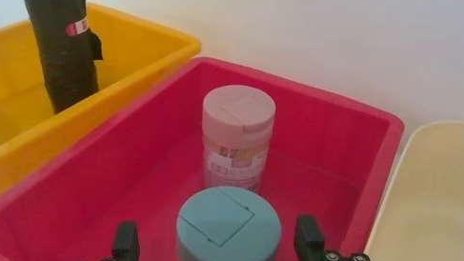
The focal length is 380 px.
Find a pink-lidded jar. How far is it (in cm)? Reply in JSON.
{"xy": [237, 139], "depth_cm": 24.0}
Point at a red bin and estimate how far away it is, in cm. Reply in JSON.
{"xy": [30, 246], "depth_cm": 22.1}
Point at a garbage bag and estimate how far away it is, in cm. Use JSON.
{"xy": [54, 17], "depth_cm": 29.7}
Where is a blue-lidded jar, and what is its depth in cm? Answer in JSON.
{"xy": [229, 234], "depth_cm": 16.9}
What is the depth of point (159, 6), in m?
0.447
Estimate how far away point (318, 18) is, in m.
0.342
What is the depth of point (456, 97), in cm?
30.6
